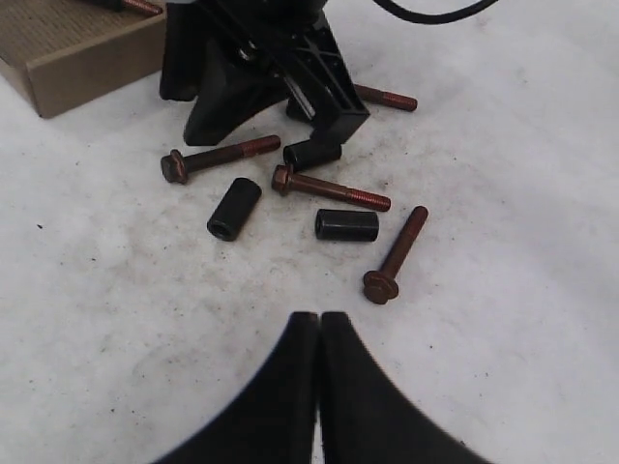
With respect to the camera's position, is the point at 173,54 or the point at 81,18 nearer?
the point at 173,54

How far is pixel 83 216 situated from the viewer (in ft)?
0.829

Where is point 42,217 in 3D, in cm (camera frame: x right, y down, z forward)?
(-13.8, 0.4, 24.7)

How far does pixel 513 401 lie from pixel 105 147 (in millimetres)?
262

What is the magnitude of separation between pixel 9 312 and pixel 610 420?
0.999 ft

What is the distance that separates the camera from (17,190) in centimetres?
25.3

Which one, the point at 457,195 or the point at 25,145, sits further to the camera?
the point at 457,195

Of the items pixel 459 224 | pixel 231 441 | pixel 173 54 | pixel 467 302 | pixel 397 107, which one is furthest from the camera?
pixel 397 107

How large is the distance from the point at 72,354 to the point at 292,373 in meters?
0.171

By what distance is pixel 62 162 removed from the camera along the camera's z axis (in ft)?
0.876

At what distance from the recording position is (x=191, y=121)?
246 millimetres

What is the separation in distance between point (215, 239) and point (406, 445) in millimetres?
208

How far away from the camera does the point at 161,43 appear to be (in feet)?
0.988

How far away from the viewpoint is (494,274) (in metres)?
0.288

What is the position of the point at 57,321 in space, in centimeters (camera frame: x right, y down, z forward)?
(-11.7, 5.1, 22.3)

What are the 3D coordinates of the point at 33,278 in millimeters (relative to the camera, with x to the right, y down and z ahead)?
(-132, 32, 230)

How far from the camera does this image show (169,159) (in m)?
0.264

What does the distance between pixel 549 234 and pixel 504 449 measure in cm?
14.3

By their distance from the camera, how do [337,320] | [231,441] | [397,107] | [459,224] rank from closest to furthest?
[231,441] → [337,320] → [459,224] → [397,107]

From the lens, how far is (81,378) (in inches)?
8.35

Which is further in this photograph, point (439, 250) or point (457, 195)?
point (457, 195)

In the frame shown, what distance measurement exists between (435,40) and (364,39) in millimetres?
65

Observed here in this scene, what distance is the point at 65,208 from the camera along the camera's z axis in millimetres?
253
